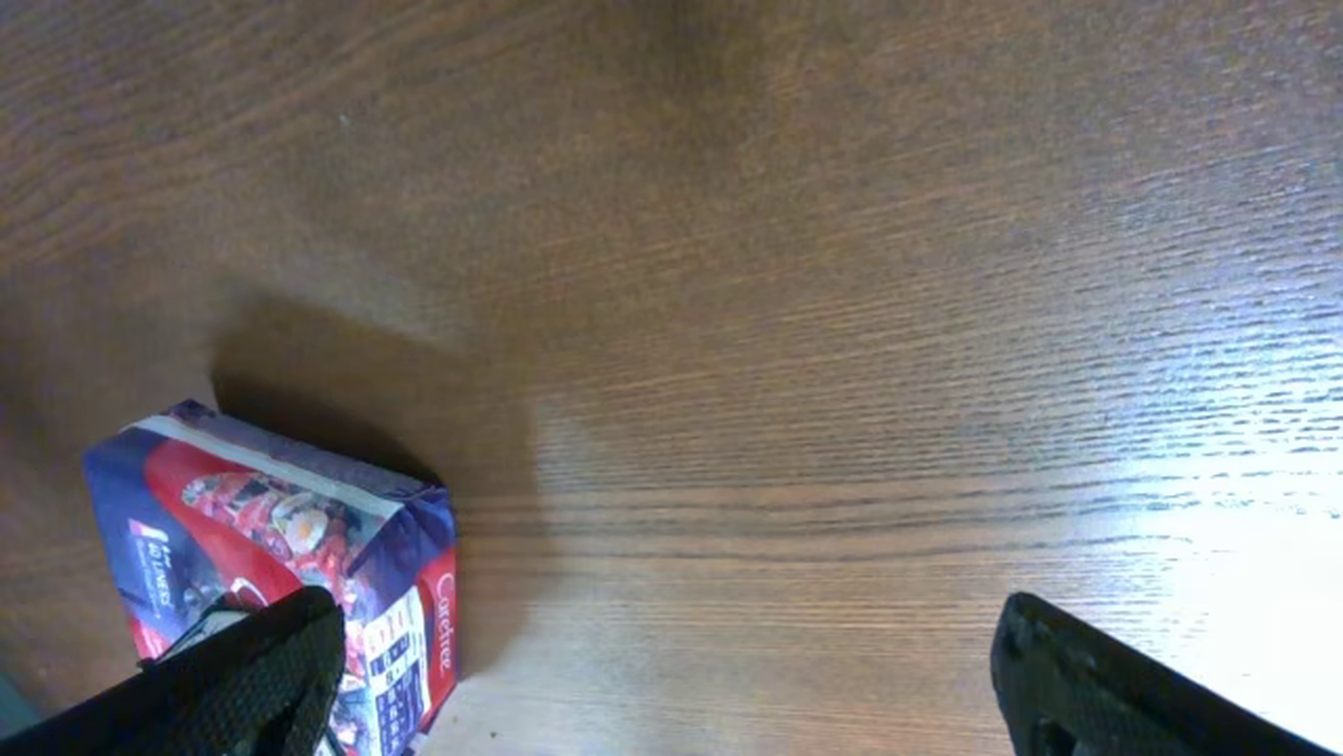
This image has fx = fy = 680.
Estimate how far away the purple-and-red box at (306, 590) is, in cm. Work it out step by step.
Real size: about 13.4 cm
Endpoints: (98, 519), (453, 641)
Size in pixels = sqrt((453 - 98)^2 + (641 - 519)^2) = 375 px
Depth = focal length * real size / size in pixels = 680 * 13.4 / 375 = 24.3 cm
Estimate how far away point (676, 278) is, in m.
0.190
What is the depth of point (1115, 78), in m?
0.139
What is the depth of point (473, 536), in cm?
26.4
